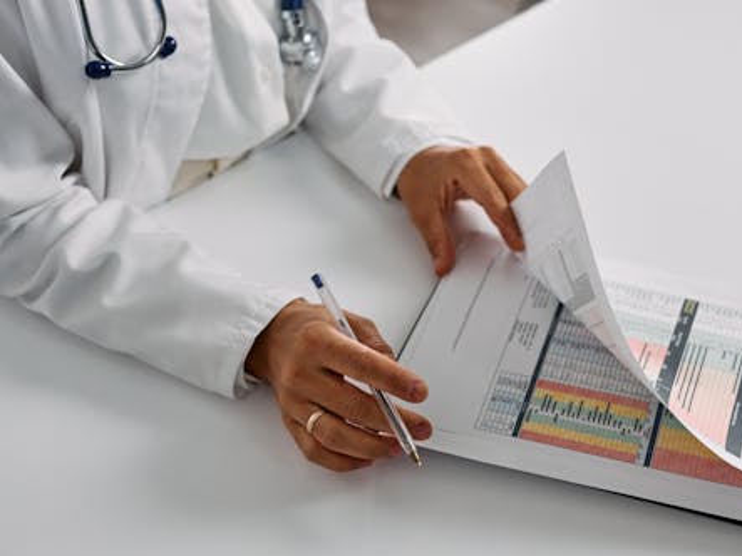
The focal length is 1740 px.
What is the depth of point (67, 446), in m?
1.050
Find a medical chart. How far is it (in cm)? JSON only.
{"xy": [637, 364], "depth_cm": 103.7}
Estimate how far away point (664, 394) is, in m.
1.054
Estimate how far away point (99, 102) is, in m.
1.130
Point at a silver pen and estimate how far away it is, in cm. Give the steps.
Position in the image: (376, 392)
Opposite edges: (315, 273), (419, 464)
Apparent span = sqrt((419 - 315)**2 + (464 - 273)**2) = 217 px
Actual span ~ 12.8 cm
Depth = focal length * actual span / apparent span = 1740 * 12.8 / 217 = 102.6 cm
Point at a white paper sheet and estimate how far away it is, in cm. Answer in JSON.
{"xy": [711, 355], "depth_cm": 107.9}
